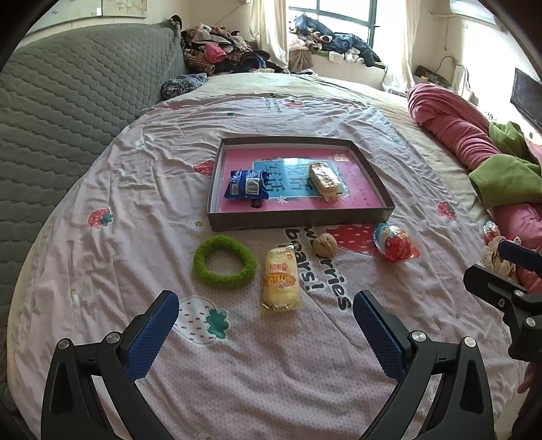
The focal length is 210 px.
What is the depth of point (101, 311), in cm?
20.7
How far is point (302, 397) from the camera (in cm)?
16.0
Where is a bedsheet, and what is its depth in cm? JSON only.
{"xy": [304, 373], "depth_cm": 18.0}
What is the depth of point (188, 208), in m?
0.333
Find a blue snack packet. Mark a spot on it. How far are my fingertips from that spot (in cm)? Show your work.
Where the fingertips would meet: at (266, 286), depth ≈ 13.1 cm
Blue snack packet: at (245, 183), depth ≈ 33.0 cm
Ahead = object depth - fingertip depth = 33.0 - 13.1 = 19.9 cm
Right of the fingertips ≈ -3.4 cm
Down from the fingertips ≈ -11.2 cm
Total distance = sqrt(ahead^2 + right^2 + down^2) = sqrt(19.9^2 + (-3.4)^2 + (-11.2)^2) = 23.1 cm
